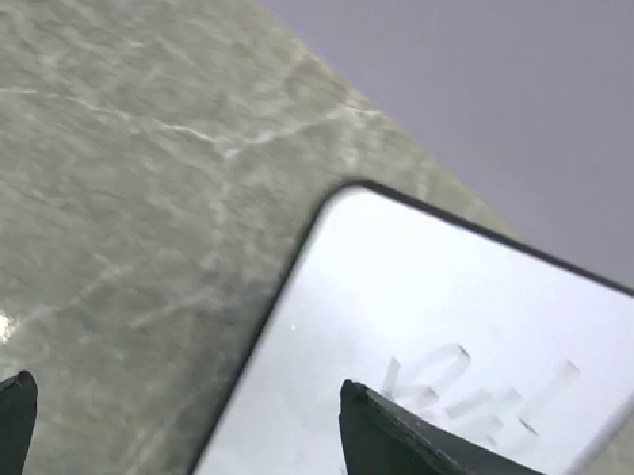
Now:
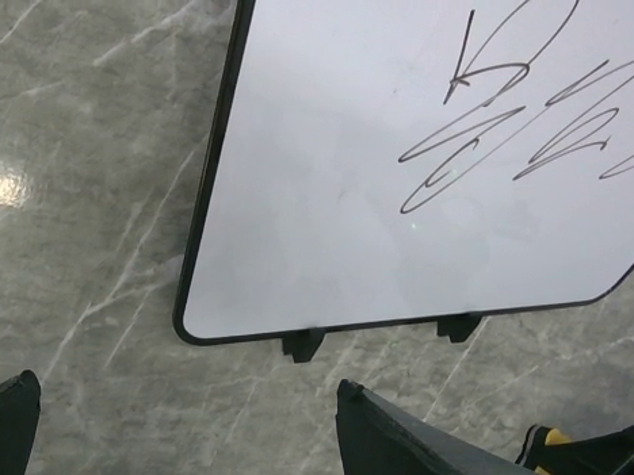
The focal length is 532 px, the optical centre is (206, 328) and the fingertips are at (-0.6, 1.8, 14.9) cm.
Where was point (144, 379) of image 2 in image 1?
out of view
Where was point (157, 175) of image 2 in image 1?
[162, 409]
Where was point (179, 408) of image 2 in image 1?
out of view
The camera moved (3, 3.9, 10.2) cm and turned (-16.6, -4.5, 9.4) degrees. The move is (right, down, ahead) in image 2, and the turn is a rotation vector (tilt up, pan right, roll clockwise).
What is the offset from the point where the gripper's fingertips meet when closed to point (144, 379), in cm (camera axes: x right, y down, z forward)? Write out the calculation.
Match in image 1: out of view, so can't triangulate
Estimated depth ≈ 35.1 cm
Right of the camera = (x - centre x) · depth / focal length = (144 - 206) · 35.1 / 532 = -4.1 cm
Down from the camera = (y - centre y) · depth / focal length = (379 - 328) · 35.1 / 532 = 3.4 cm
Offset = (right, down, depth) - fingertips = (-4.1, 3.4, 35.1) - (-0.6, 1.8, 14.9) = (-3.5, 1.6, 20.2) cm
Would the fingertips close on that exact spot? no
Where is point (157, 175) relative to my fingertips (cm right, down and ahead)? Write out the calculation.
Match in image 1: (162, 409)
Lens distortion: small
With the camera's turn undone = (162, 409) rotated by (16.6, 4.5, -9.4) degrees = (205, 257)
Shift in y = 257 - 175 = 82 px
Pixels from centre = 257 - 328 = -71 px
Depth = (focal length · move down - pixels from centre · move ahead) / shift = (532 · 3.9 - (-71) · 10.2) / 82 = (2074.8 - (-724.2)) / 82 = 2799 / 82 = 34.1 cm
Right of the camera = (x - centre x) · depth / focal length = (157 - 206) · 34.1 / 532 = -3.1 cm
Down from the camera = (y - centre y) · depth / focal length = (175 - 328) · 34.1 / 532 = -9.8 cm
Offset = (right, down, depth) - fingertips = (-3.1, -9.8, 34.1) - (-0.6, 1.8, 14.9) = (-2.5, -11.6, 19.2) cm
Would the fingertips close on that exact spot? no
